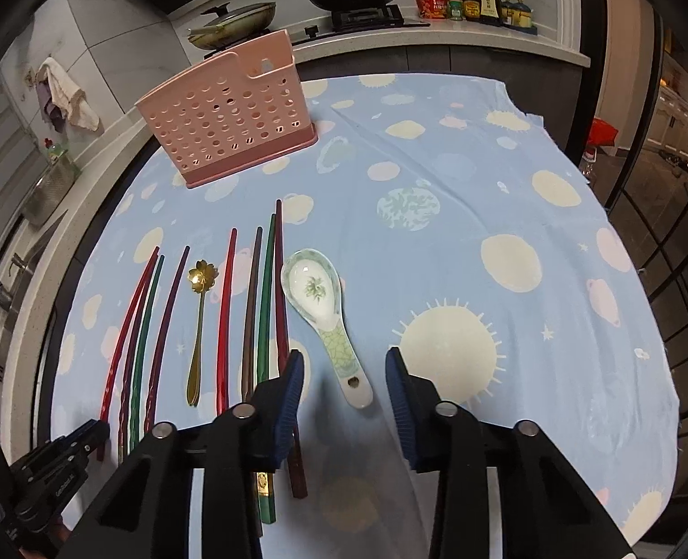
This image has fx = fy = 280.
Need depth of point column 388, row 113 from the camera.
Answer: 12.3 inches
What's the z-distance of point column 206, row 196 from the camera?
Answer: 11.4 inches
What is the distance between the camera and point column 357, row 249?
Answer: 8.0 inches
Could you tell me how far apart point column 159, row 341 and point column 165, row 389 really are?
Answer: 1.8 inches
Find the depth of point column 201, row 410.
Answer: 6.2 inches
How far back from the lens is point column 165, row 389?
Answer: 6.7 inches
Give me the depth of point column 159, row 341.
Answer: 7.7 inches
the depth at point column 479, row 390?
Answer: 5.3 inches
